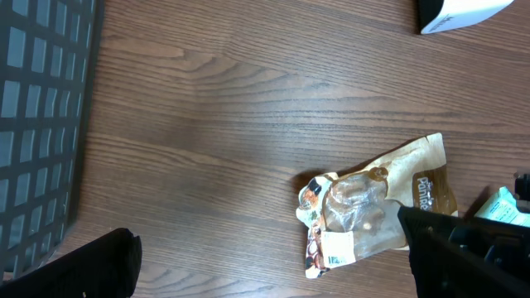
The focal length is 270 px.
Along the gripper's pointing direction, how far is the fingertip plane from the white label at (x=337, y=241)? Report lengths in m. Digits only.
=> 0.178
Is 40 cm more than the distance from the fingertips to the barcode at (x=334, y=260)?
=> Yes
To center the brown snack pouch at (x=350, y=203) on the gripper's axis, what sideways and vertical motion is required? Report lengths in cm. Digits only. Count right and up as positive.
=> [10.4, -13.1]
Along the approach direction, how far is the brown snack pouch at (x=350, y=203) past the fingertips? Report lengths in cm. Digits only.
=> 19.7
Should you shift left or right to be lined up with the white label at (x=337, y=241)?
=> right
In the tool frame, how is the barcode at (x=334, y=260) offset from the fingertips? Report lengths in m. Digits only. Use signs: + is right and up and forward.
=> [0.085, -0.199, 0.170]
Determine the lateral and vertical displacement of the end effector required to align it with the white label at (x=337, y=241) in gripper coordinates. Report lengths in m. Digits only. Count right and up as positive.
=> [0.088, -0.176]
